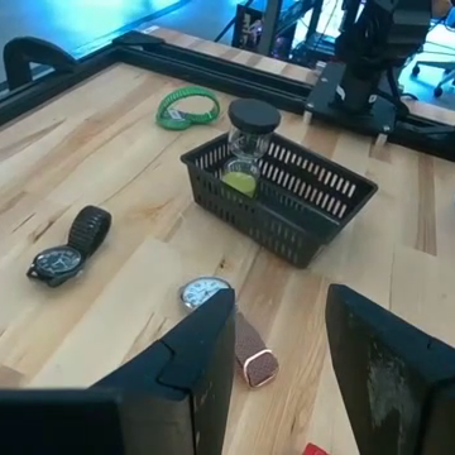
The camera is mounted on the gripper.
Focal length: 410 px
how far the black watch at column 58, row 263 from gripper fingers
Give it in centimeters. A rough figure will do.
approximately 25 centimeters
